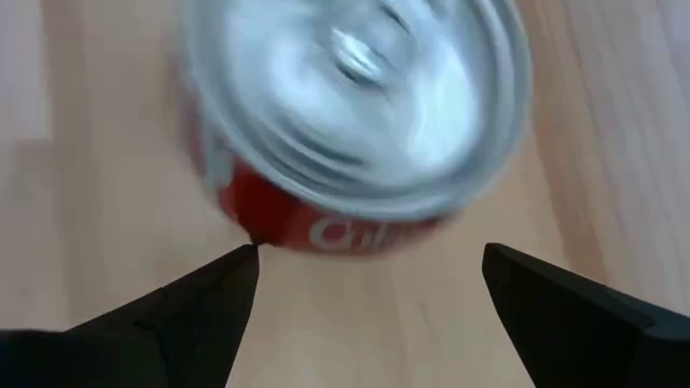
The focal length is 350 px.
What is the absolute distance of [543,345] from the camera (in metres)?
0.080

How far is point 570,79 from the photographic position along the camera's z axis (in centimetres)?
23.1

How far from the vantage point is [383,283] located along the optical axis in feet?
0.572

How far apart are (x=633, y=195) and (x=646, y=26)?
0.443 feet

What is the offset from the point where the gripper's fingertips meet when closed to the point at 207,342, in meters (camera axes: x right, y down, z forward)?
(-0.040, 0.013, -0.034)

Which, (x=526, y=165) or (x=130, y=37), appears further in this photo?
(x=526, y=165)

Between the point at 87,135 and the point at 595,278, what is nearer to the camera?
the point at 87,135

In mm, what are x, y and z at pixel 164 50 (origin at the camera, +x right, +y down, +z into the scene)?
(-84, -69, 164)

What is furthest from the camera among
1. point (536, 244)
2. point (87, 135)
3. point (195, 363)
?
point (536, 244)

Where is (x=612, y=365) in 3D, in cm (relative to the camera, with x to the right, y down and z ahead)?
(4.8, 3.0, 6.2)

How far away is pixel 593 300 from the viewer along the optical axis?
0.223 feet

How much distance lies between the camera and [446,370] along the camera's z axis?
0.176 meters

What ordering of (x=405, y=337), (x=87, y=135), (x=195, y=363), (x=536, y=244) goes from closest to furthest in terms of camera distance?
(x=195, y=363)
(x=87, y=135)
(x=405, y=337)
(x=536, y=244)

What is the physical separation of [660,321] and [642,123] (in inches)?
9.85

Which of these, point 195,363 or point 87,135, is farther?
point 87,135

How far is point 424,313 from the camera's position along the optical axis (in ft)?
0.583

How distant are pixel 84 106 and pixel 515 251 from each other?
0.585 feet

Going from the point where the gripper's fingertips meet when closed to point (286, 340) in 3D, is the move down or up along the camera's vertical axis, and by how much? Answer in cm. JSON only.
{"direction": "down", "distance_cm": 4.6}

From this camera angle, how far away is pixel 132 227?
0.149m

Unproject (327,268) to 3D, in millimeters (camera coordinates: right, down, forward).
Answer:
(-8, 35, 168)

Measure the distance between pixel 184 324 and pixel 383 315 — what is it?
122 mm

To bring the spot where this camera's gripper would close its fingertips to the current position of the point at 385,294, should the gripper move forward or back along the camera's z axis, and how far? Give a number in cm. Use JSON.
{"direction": "forward", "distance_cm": 6.5}

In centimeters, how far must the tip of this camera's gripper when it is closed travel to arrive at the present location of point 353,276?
6.6

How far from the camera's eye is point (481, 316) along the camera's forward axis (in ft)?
0.610

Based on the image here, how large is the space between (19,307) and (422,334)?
0.563ft

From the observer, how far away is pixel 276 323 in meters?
0.158

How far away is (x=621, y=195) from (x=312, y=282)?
0.209 metres
